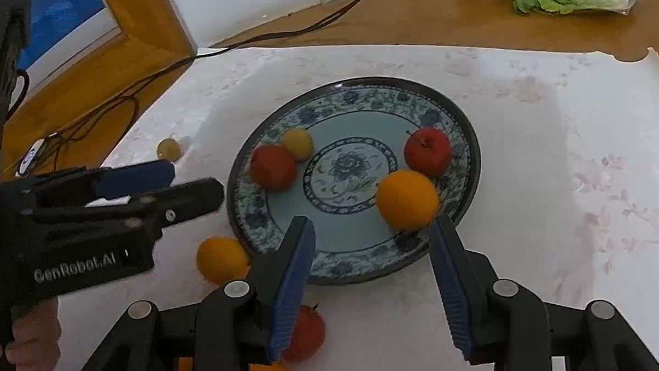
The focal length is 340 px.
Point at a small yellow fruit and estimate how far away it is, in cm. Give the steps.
Pixel: (297, 143)
Edge pixels: (286, 130), (311, 156)
Apparent size = √((311 - 286)² + (156 - 130)²) = 36 px
Actual size ≈ 2.7 cm
Distance = focal length · actual size / apparent size = 340 · 2.7 / 36 = 25.5 cm
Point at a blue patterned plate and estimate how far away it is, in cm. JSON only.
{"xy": [340, 258], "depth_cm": 18.6}
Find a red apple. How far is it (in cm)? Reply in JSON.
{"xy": [308, 332], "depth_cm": 14.2}
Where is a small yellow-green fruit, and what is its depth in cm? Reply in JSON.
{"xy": [168, 149], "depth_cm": 27.9}
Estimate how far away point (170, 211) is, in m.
0.13
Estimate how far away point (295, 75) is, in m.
0.35
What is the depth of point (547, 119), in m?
0.23
